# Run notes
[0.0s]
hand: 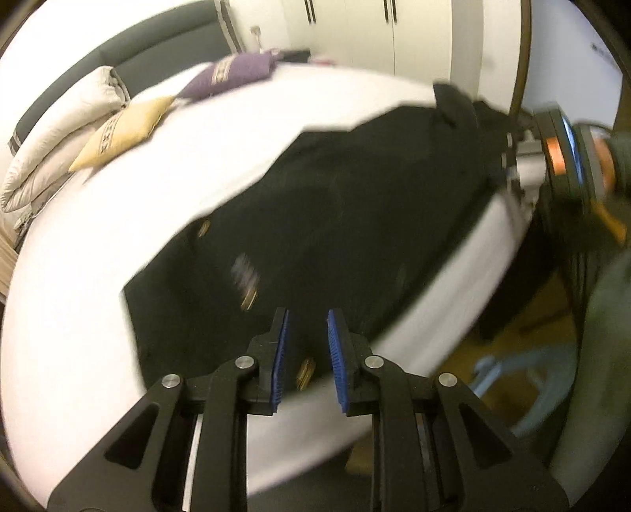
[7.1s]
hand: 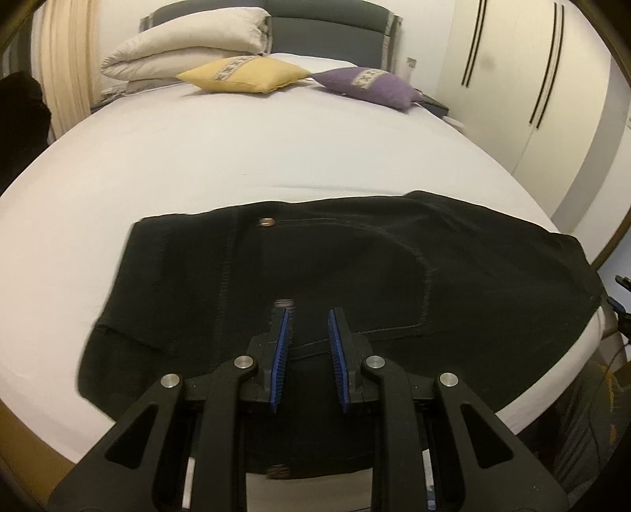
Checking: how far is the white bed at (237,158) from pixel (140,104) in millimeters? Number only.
807
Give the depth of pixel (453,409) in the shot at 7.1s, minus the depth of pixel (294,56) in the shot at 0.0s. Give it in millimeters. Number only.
-1451
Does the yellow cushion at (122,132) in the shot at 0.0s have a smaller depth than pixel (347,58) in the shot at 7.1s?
yes
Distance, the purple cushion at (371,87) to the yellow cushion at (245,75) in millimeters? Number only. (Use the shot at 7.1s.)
503
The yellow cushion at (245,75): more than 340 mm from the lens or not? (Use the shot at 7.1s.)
yes
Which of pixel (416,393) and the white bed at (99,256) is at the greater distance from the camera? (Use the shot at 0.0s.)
white bed at (99,256)
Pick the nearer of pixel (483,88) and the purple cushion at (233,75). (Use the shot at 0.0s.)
purple cushion at (233,75)
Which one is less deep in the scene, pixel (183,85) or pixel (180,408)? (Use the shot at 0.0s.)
pixel (180,408)
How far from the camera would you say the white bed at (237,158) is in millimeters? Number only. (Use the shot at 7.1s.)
373
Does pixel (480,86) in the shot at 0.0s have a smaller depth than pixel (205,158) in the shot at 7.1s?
no
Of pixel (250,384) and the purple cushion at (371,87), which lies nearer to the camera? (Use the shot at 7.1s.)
pixel (250,384)
